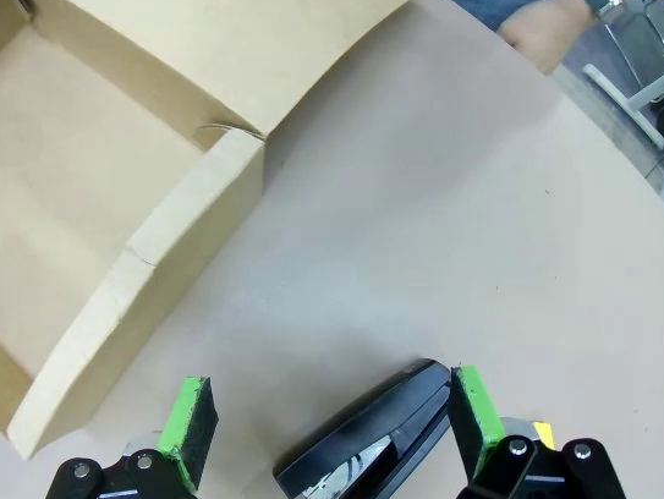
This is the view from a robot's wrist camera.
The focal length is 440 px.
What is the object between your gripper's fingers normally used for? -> It is used to fasten sheets of paper together with staples.
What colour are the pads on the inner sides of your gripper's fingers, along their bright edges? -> Bright green
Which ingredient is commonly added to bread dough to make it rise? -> Yeast
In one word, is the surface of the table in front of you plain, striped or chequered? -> Plain
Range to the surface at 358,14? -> 224 mm
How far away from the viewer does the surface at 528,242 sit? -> 300 mm
